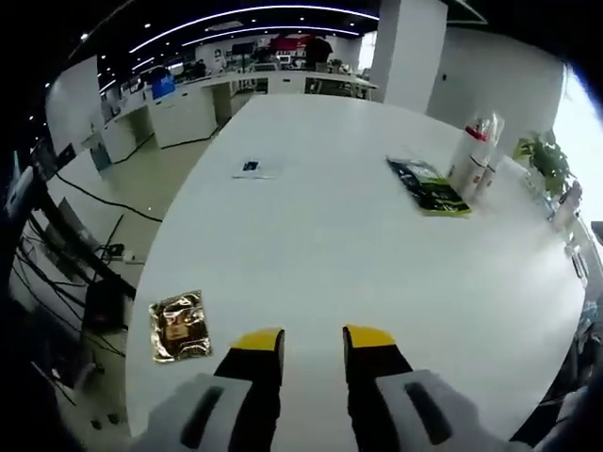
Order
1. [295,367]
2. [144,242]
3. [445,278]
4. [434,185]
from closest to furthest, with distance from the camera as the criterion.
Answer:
[295,367], [445,278], [434,185], [144,242]

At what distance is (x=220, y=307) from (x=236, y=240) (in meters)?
0.08

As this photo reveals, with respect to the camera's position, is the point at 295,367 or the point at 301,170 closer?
the point at 295,367

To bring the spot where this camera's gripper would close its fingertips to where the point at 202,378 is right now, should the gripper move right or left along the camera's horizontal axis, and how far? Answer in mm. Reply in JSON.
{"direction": "left", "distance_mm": 39}

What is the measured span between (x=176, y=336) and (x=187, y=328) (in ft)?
0.05

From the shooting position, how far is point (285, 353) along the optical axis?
138mm

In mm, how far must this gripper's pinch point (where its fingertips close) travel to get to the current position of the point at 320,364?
50

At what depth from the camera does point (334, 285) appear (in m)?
0.18

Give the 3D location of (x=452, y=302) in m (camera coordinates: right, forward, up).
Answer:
(0.153, 0.167, -0.069)

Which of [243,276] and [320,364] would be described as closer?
[320,364]

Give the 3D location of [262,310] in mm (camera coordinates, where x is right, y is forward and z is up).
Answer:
(-41, 159, -61)

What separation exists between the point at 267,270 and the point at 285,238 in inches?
1.67

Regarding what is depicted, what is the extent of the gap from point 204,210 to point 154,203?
163.1cm

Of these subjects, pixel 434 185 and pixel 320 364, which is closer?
pixel 320 364

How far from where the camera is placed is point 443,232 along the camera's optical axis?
0.764 feet

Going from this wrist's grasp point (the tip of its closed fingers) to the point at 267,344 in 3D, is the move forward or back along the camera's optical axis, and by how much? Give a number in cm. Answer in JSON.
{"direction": "back", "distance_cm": 3.7}

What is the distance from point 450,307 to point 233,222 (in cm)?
26.2

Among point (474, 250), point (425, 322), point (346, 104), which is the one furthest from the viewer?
point (346, 104)

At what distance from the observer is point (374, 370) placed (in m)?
0.07

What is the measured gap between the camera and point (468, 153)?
0.786 ft

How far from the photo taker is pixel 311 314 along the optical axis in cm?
16.0

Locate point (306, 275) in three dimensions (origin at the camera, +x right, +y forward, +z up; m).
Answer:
(-0.004, 0.184, -0.034)

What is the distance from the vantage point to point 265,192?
0.26 m

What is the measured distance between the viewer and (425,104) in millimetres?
1922

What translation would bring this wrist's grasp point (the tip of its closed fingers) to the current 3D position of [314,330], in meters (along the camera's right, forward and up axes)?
(0.005, 0.028, -0.025)

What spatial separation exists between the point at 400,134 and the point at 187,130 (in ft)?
8.26

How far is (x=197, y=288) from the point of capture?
165 mm
